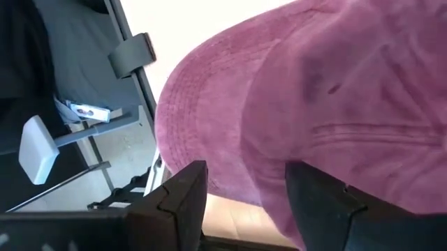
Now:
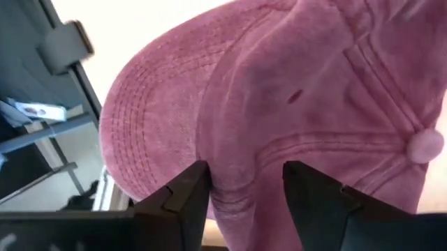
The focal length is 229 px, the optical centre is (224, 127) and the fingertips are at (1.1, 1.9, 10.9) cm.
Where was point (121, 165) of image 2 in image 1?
[171, 145]
